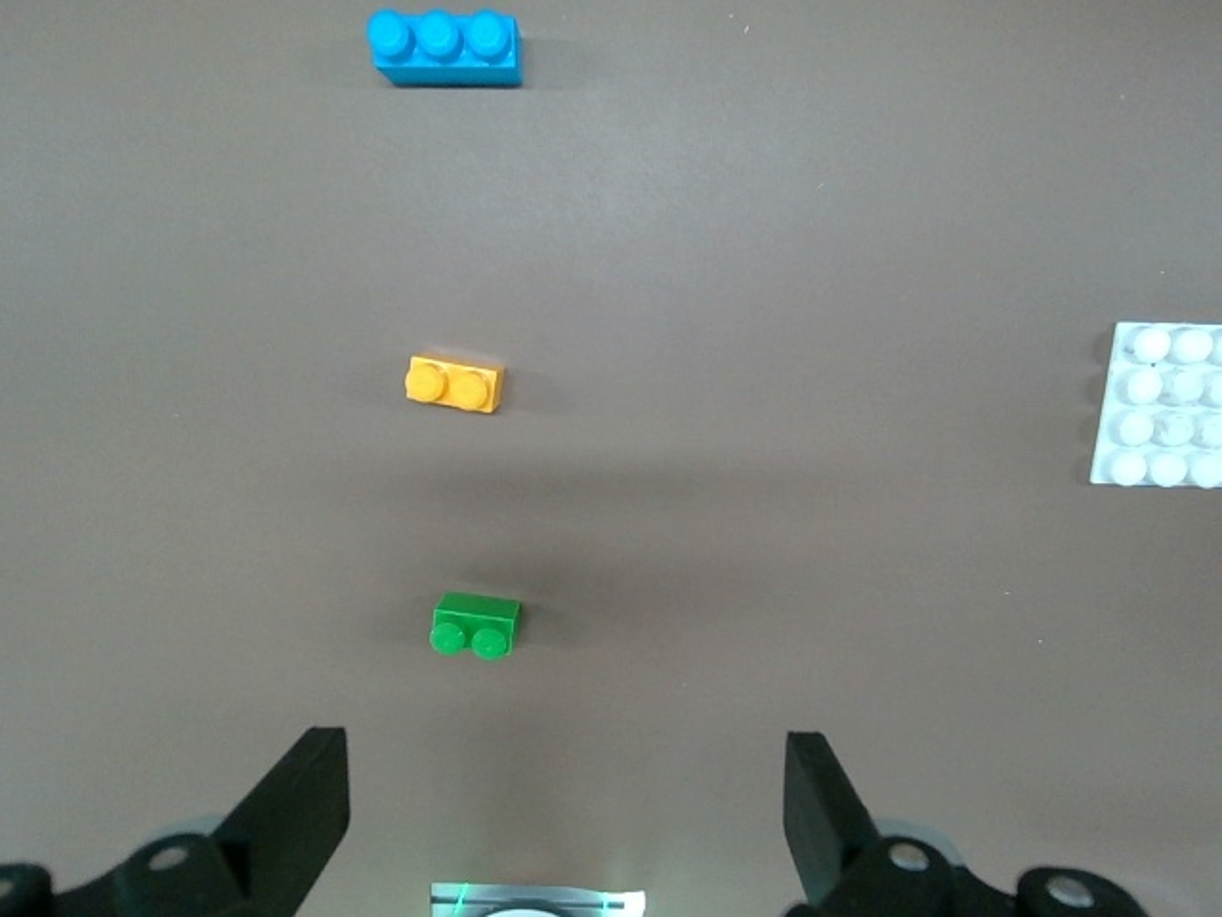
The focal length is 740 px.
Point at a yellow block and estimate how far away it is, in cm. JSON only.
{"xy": [468, 386], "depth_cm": 53.1}
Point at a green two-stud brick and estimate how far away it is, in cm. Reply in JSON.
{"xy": [482, 621], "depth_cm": 57.6}
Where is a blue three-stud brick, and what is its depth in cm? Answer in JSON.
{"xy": [434, 48], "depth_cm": 47.3}
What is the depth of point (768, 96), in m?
0.526
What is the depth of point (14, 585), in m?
0.610
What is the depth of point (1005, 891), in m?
0.103
